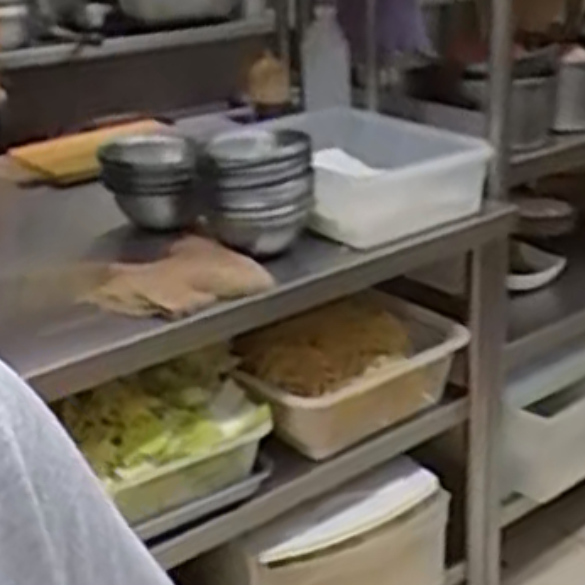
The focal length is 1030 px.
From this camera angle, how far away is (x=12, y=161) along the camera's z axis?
175.3 cm

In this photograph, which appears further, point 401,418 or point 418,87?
point 418,87

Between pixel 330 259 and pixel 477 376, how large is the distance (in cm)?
43.8

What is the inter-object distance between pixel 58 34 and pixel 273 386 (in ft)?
5.622

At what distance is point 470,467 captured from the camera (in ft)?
5.711

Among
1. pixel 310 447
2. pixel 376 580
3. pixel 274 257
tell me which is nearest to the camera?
pixel 274 257

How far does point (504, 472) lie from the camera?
177.0 cm

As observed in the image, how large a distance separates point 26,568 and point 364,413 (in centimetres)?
129.5

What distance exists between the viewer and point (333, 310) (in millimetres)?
1543

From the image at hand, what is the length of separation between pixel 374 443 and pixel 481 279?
0.289 m

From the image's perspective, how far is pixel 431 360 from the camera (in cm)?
154.5

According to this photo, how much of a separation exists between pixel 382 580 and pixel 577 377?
48.0 centimetres

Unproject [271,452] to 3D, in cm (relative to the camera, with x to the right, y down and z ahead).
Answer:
(-3.0, 23.0, 149.2)

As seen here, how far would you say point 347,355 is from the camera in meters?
1.511

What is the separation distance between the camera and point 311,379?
58.58 inches

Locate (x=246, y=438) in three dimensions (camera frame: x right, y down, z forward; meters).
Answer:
(-0.060, 0.188, 1.334)

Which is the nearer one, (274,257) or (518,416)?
(274,257)

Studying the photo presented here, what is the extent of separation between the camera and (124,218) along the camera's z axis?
1.417 m

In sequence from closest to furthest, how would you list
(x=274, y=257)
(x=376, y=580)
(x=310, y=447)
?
(x=274, y=257)
(x=310, y=447)
(x=376, y=580)

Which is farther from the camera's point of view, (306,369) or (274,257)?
(306,369)

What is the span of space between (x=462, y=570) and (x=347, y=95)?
82.8 cm

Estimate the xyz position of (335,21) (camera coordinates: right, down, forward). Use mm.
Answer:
(72, -453, 1707)

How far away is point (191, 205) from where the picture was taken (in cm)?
133.7
